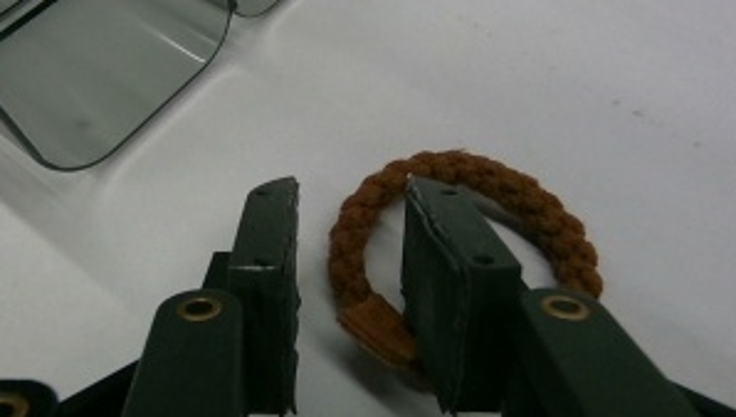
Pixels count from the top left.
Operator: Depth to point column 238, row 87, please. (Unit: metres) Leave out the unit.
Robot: 0.134
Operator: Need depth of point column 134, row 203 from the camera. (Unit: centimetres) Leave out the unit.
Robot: 11.7
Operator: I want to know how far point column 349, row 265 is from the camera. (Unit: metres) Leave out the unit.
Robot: 0.109
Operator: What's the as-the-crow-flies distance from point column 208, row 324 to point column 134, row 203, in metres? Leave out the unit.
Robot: 0.067
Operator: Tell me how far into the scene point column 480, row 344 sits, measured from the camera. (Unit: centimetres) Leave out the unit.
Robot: 7.3
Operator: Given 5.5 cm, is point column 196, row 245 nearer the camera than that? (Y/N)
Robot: N.
